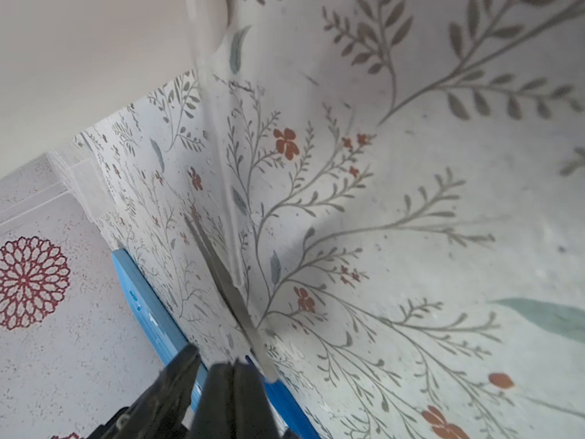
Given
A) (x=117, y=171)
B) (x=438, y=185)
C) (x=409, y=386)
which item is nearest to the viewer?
(x=438, y=185)

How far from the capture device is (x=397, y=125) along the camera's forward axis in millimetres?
112

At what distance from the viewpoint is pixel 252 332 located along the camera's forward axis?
11.40 inches

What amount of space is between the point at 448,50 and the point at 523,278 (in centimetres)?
5.9

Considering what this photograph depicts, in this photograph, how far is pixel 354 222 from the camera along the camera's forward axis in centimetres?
14.7

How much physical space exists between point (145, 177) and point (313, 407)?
0.684 ft

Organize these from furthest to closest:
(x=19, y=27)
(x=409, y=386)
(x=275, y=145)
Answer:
(x=409, y=386) → (x=275, y=145) → (x=19, y=27)

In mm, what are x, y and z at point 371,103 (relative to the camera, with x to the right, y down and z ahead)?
(22, -32, 113)

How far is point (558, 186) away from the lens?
92 millimetres

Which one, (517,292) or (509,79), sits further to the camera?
(517,292)

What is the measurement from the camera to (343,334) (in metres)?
0.198

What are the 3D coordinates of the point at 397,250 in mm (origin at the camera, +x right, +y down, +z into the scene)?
(34, 9, 139)

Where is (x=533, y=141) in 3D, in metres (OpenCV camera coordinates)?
(0.051, -0.016, 0.090)

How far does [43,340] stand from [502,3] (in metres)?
0.854

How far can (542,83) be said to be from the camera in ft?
0.271

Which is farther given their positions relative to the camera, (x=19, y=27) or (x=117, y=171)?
(x=117, y=171)

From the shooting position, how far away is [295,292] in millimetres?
214

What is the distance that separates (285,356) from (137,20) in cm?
22.6

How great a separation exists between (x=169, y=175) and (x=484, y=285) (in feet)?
0.700

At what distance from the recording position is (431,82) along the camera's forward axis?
0.098 m

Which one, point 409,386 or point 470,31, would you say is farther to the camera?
point 409,386

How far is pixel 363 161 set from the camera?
5.05 inches
